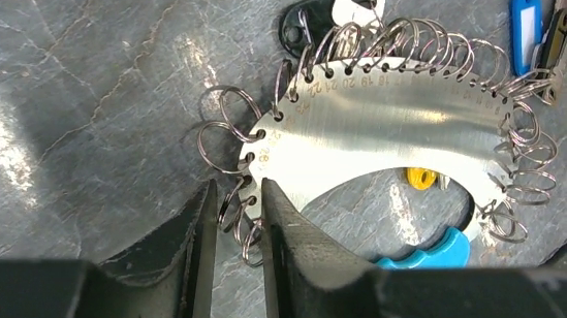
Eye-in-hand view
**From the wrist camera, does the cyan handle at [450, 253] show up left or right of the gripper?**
right

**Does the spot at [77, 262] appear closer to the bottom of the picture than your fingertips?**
yes

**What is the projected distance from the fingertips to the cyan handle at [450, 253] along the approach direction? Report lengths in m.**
0.007 m

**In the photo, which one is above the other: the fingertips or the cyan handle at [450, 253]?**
the fingertips

